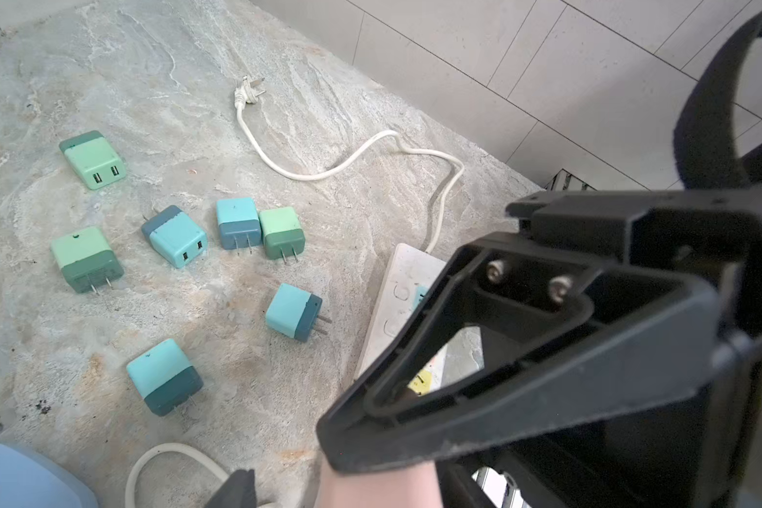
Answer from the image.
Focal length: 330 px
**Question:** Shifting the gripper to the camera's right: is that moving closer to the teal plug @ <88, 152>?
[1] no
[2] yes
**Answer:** 1

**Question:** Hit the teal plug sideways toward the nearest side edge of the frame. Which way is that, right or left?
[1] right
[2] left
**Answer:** 2

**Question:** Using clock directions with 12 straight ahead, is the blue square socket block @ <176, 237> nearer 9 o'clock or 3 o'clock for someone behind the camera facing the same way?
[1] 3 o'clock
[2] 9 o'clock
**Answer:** 2

